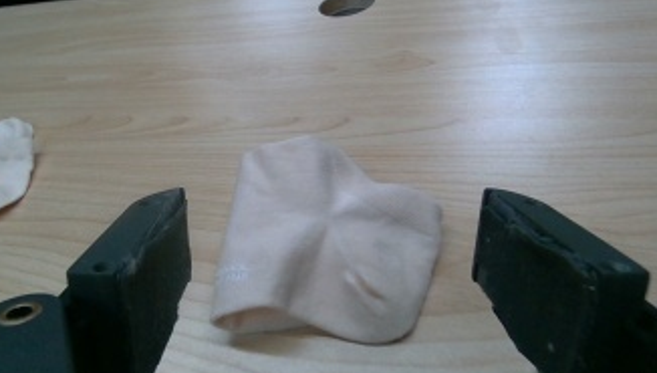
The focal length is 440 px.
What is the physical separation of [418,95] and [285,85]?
3.71 inches

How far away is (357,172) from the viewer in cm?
21.1

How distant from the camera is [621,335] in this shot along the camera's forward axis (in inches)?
2.74

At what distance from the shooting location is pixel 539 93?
0.26 meters

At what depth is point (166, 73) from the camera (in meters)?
0.36

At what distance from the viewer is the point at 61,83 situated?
38.2cm

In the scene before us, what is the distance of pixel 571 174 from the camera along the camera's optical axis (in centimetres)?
21.4

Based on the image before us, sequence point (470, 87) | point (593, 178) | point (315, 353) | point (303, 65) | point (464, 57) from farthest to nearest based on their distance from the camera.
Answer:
point (303, 65) > point (464, 57) > point (470, 87) > point (593, 178) > point (315, 353)

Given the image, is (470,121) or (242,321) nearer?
(242,321)

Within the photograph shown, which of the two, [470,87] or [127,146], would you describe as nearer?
[470,87]

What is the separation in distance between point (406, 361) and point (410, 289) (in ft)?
0.09

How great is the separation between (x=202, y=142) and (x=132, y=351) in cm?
23.0

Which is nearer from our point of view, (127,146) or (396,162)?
(396,162)

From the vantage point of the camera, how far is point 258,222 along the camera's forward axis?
0.616ft

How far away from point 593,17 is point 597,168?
5.53 inches

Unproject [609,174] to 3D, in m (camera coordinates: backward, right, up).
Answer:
(-0.210, 0.129, 0.005)

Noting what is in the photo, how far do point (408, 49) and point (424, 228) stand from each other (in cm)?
16.5

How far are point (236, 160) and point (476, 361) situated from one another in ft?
0.56

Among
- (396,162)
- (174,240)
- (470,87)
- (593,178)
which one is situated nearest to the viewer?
(174,240)

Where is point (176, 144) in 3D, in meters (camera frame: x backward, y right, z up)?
(-0.287, -0.102, 0.028)

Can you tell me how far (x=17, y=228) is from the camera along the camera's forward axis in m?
0.26

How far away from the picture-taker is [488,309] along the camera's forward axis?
17.6 centimetres

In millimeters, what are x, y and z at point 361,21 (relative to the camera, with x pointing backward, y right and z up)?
(-356, 26, 133)
